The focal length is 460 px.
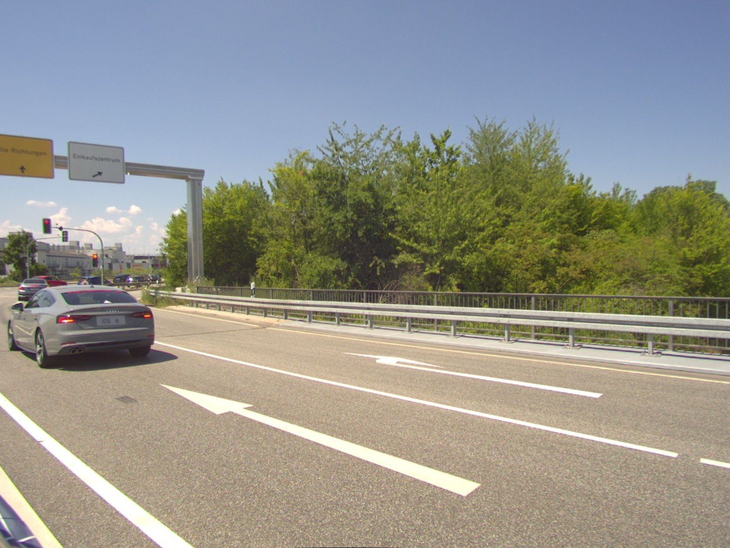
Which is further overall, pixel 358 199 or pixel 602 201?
pixel 602 201

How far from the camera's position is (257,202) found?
3134 centimetres

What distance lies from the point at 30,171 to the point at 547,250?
27.4 m

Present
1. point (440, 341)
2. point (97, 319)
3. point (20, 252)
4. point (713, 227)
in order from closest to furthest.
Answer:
point (97, 319), point (440, 341), point (713, 227), point (20, 252)

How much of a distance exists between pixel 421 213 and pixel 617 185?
35.2 m

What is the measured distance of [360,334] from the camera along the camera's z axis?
11.8 meters

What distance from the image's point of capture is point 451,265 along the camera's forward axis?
82.1ft

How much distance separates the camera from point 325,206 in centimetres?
2344

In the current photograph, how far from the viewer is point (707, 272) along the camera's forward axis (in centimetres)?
2950

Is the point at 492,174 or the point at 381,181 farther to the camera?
the point at 492,174

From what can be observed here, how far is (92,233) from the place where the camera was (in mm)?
41451

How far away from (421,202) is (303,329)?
1146 centimetres

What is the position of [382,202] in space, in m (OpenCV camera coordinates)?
(0.86, -3.43, 22.54)

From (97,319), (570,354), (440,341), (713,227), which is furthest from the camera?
(713,227)

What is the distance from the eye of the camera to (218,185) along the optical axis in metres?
31.2

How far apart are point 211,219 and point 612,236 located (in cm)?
2687

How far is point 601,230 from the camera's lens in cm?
3220

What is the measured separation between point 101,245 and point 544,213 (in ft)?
125

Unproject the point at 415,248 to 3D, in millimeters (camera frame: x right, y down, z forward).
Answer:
(2643, -1323, 24107)

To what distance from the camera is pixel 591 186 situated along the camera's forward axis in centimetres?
3424

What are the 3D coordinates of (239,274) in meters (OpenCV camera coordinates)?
(-9.19, 0.01, 33.00)

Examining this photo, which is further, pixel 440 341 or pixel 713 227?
pixel 713 227

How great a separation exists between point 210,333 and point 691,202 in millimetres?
33802
